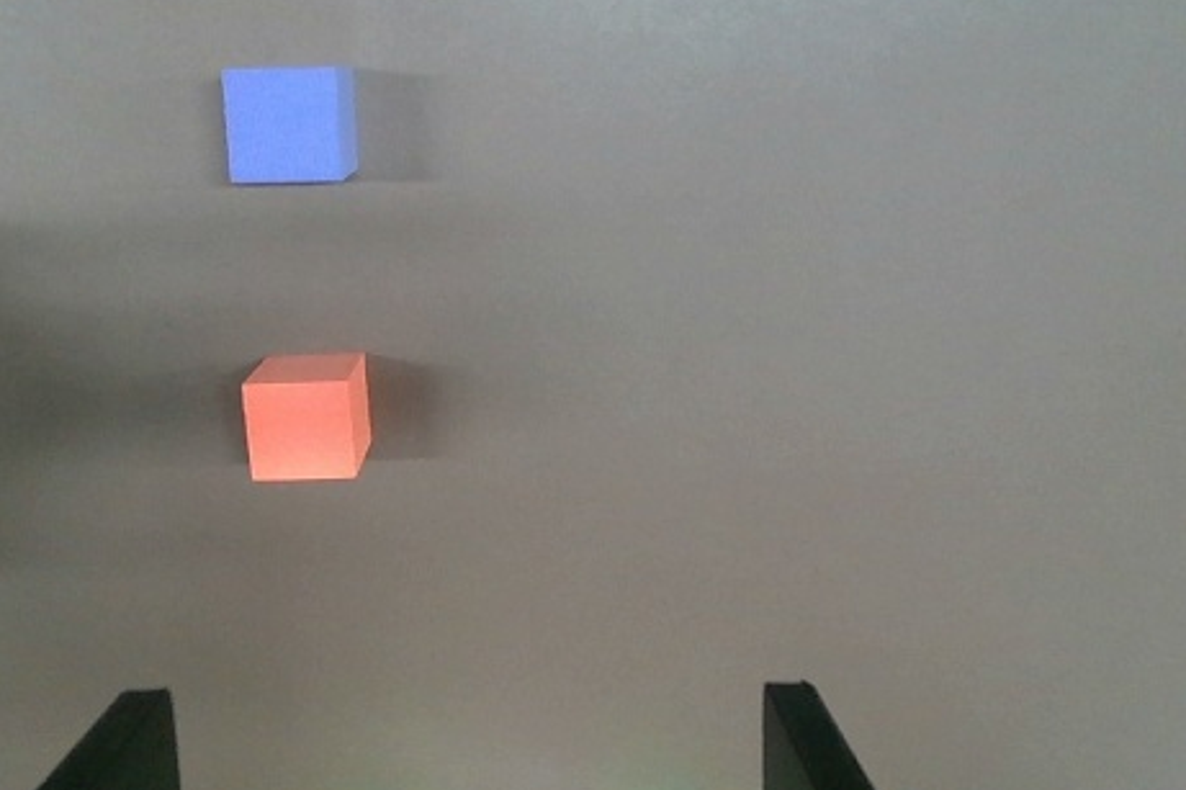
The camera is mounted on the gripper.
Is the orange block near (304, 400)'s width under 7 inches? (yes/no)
yes
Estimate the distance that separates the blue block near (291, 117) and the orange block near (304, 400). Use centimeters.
approx. 16 centimeters
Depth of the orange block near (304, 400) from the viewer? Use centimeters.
approx. 57 centimeters
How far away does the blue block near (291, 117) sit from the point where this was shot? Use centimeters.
approx. 52 centimeters
